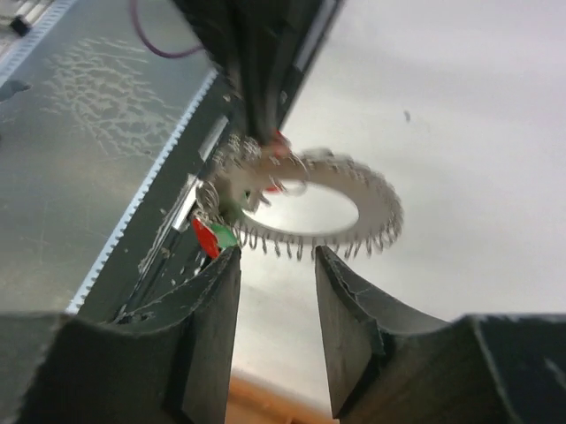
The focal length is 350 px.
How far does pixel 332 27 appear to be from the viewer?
51.7 centimetres

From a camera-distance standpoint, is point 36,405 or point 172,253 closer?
point 36,405

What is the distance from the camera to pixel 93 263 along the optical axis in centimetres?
40.7

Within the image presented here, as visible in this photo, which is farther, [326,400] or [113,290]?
[113,290]

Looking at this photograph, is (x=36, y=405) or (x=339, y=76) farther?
(x=339, y=76)

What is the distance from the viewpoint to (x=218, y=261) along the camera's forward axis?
11.9 centimetres

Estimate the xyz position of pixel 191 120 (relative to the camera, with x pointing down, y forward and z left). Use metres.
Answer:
(-0.128, 0.475, 0.126)

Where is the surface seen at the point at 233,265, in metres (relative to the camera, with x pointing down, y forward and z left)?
(0.019, 0.124, 0.018)

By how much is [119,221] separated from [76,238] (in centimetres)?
5.8

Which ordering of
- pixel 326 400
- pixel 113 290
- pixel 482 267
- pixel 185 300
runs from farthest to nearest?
pixel 113 290 → pixel 482 267 → pixel 326 400 → pixel 185 300

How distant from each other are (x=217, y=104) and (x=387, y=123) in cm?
23.0

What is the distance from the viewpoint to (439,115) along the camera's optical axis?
0.43 m

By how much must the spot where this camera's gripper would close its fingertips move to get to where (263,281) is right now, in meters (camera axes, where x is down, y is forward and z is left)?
(0.057, 0.226, 0.019)

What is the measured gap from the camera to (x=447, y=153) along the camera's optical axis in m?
0.41

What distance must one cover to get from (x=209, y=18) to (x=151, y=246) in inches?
13.10

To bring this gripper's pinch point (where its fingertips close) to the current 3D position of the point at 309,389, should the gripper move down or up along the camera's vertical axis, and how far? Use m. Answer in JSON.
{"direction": "down", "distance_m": 0.152}

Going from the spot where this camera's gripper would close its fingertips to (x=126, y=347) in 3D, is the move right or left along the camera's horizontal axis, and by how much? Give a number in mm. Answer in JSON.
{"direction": "left", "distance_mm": 18}

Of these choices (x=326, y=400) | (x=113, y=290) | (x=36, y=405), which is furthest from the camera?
(x=113, y=290)

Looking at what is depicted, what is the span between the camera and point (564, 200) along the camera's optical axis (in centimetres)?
36.7

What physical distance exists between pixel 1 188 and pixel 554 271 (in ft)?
2.22

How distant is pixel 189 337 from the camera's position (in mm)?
63

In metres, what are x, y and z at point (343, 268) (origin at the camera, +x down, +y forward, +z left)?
(0.018, 0.114, -0.020)

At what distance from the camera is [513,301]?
335mm

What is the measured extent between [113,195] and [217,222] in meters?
0.27

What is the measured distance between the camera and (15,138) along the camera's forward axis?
0.50 metres

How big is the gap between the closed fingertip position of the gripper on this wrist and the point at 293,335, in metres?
0.23

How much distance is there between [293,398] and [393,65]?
1.412 feet
